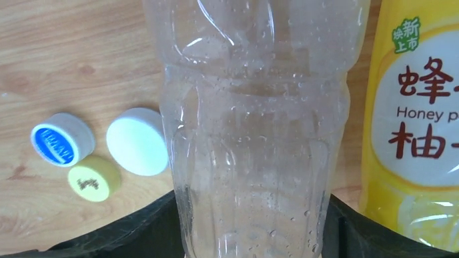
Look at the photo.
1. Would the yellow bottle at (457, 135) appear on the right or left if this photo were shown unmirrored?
Right.
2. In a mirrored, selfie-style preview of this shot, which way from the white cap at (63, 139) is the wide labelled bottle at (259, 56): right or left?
Left.
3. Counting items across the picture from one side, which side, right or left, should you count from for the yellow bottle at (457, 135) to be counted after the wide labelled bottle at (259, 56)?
Left.
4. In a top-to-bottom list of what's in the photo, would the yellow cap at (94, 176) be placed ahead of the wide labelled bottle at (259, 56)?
No.
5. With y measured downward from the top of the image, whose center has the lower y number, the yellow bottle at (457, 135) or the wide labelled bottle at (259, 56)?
The wide labelled bottle.
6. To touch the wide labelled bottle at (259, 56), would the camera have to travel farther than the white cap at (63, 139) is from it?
No.
